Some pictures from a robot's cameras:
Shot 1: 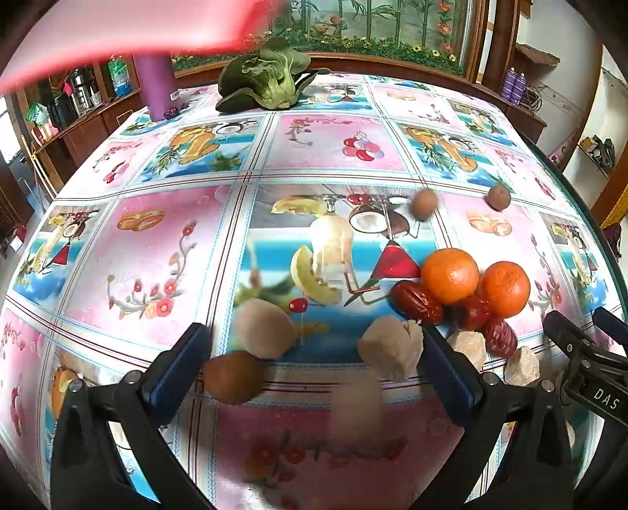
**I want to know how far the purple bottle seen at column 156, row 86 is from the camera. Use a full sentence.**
Along the camera's viewing axis, the purple bottle seen at column 156, row 86 is 24.5 cm out.

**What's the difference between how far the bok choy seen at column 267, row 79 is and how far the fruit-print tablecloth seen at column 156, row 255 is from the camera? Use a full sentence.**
From the camera, the bok choy seen at column 267, row 79 is more distant than the fruit-print tablecloth seen at column 156, row 255 by 8.9 cm.

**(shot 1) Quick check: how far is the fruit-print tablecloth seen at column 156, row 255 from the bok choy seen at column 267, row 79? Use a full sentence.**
The segment joining the fruit-print tablecloth seen at column 156, row 255 and the bok choy seen at column 267, row 79 has a length of 23.3 cm.

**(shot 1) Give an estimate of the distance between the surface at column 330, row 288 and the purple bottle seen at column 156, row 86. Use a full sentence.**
A string stretched from the surface at column 330, row 288 to the purple bottle seen at column 156, row 86 would measure 39.9 cm.

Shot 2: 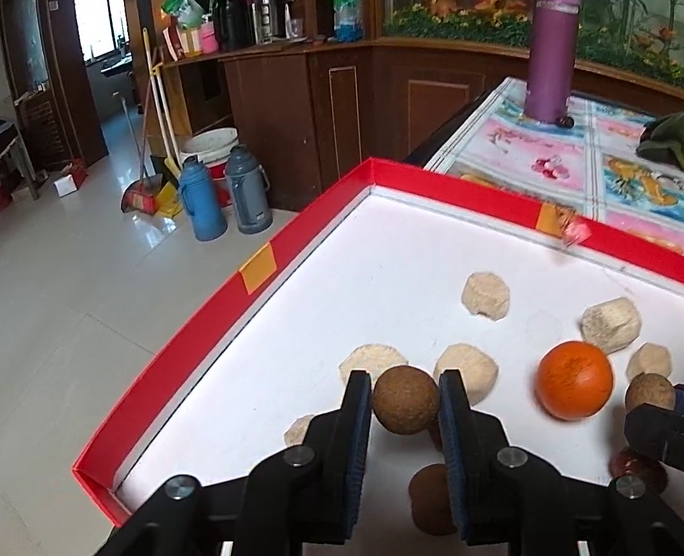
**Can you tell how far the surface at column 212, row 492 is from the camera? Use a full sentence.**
Relative to the camera, the surface at column 212, row 492 sits at a depth of 7.6 cm.

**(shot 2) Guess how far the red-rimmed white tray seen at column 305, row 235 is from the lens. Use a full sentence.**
The distance from the camera to the red-rimmed white tray seen at column 305, row 235 is 22.0 cm.

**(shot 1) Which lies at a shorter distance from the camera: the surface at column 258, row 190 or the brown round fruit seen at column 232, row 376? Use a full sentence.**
Of the brown round fruit seen at column 232, row 376 and the surface at column 258, row 190, the one nearer the lens is the brown round fruit seen at column 232, row 376.

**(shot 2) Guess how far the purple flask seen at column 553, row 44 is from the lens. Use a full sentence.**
The camera is separated from the purple flask seen at column 553, row 44 by 36.1 cm.

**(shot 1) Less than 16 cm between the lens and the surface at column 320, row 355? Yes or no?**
yes

